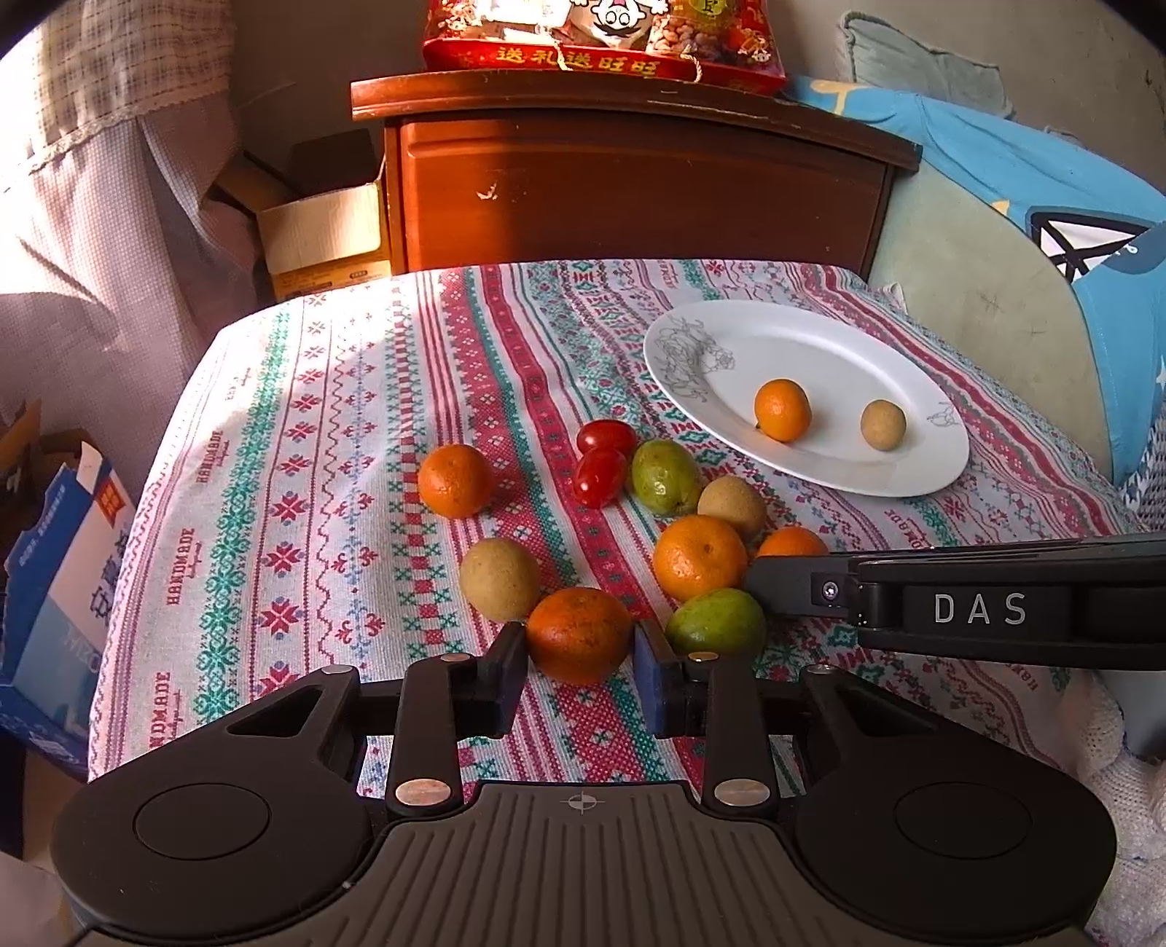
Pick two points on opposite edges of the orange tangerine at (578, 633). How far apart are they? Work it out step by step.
Actual size ≈ 2.7 cm
Opposite edges: (575, 687), (582, 587)
Apparent size = sqrt((582 - 575)^2 + (687 - 587)^2) = 100 px
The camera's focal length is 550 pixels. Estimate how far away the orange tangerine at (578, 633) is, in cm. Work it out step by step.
Depth = focal length * actual size / apparent size = 550 * 2.7 / 100 = 14.8 cm
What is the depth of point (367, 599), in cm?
17.7
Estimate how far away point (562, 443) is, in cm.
25.5
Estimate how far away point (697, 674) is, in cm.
10.4
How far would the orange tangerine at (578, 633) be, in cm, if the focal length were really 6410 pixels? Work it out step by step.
Depth = focal length * actual size / apparent size = 6410 * 2.7 / 100 = 173.1 cm
